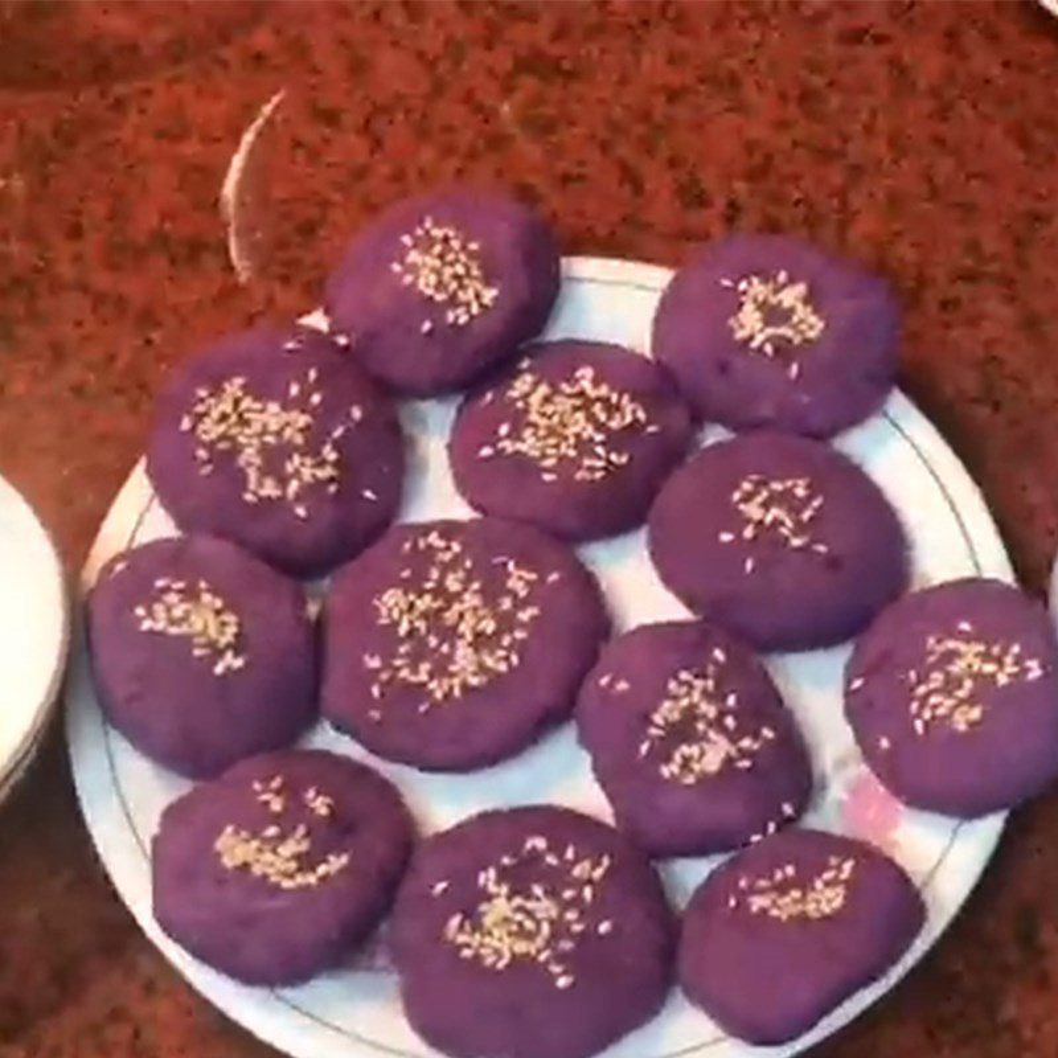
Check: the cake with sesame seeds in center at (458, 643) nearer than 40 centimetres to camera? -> No
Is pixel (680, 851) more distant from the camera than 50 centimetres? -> Yes
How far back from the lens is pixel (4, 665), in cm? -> 81.3 centimetres
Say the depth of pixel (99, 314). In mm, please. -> 903 millimetres
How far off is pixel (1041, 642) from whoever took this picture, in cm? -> 79.4 centimetres
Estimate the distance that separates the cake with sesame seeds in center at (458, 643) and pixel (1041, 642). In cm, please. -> 13.2 centimetres
